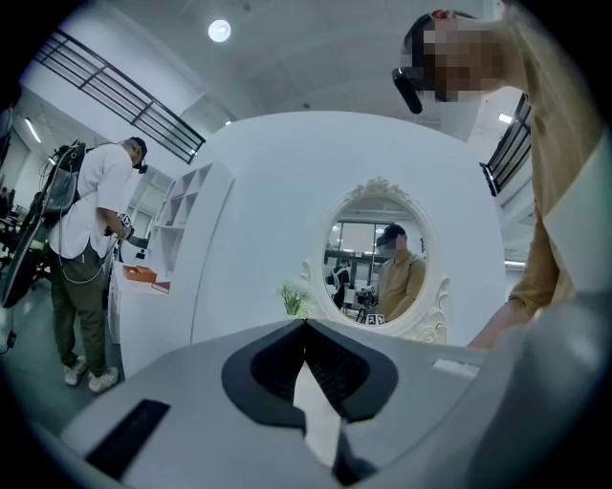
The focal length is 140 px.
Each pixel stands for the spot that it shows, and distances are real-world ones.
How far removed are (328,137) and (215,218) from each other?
46.52 inches

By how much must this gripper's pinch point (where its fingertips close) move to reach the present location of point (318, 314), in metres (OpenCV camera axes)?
(0.048, 0.248, 0.475)

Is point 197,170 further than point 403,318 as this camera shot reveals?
Yes

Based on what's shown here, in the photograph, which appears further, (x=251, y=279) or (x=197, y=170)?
(x=197, y=170)

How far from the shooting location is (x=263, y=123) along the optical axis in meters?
1.56

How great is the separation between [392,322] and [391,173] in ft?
2.49

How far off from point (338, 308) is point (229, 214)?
1.10m

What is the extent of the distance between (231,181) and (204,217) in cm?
46.1

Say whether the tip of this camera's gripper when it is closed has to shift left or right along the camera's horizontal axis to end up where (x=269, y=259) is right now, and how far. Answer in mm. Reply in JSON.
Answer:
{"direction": "left", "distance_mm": 226}

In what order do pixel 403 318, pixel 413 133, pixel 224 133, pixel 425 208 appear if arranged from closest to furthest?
pixel 403 318
pixel 425 208
pixel 413 133
pixel 224 133

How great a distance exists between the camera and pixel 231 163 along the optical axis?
57.43 inches

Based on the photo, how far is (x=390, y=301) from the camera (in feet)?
1.78

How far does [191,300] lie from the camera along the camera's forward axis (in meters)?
0.98

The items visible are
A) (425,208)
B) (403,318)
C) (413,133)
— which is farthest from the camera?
(413,133)

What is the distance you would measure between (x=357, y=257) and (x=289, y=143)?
1166mm

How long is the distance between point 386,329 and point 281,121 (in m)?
2.10

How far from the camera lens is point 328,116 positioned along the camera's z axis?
43.03 inches

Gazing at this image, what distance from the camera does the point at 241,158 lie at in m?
1.42

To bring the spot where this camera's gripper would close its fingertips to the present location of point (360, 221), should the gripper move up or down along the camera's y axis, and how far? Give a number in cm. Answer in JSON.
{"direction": "up", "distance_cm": 17.2}

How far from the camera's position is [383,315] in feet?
1.75

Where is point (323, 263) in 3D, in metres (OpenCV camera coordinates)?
(0.085, 0.087, 0.682)

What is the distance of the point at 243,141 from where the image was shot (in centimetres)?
157.9

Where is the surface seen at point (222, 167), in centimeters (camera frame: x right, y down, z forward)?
(-77.8, -72.3, 114.3)

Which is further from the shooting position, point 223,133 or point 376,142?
point 223,133

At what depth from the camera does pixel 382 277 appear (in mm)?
587

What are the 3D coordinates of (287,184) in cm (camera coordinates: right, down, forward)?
(-13.1, -42.6, 97.2)

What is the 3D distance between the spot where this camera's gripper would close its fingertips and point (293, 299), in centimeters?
36.1
